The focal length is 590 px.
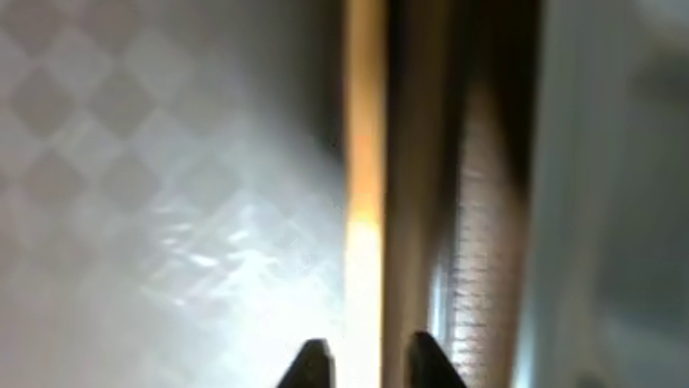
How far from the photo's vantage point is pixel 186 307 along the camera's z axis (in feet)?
0.46

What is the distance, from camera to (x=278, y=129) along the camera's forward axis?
0.12 m

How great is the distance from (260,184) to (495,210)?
51 mm

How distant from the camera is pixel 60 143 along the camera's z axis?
0.426 feet

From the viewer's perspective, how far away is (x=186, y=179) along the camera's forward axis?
130 millimetres

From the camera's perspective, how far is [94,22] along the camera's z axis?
0.396 feet

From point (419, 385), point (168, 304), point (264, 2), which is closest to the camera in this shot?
point (419, 385)

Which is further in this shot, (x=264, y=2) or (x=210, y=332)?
(x=210, y=332)

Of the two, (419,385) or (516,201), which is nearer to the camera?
(419,385)

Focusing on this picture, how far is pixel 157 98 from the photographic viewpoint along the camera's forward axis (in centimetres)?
12.5

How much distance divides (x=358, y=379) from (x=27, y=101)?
0.10 meters

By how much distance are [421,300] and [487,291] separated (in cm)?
1.8

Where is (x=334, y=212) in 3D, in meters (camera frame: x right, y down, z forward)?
(-0.002, 0.004, 0.130)

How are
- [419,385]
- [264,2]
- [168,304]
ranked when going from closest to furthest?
1. [419,385]
2. [264,2]
3. [168,304]

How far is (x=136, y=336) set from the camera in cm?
14.4

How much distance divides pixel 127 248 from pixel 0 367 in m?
0.05

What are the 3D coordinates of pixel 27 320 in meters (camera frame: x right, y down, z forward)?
(-0.076, 0.030, 0.145)

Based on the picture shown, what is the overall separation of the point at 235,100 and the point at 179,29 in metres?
0.02

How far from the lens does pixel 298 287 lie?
0.449 feet

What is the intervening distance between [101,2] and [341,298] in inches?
3.23

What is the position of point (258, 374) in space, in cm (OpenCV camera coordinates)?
(-2.1, 4.4, 14.5)

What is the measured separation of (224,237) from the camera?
13.4 cm

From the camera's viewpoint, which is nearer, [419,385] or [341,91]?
[419,385]
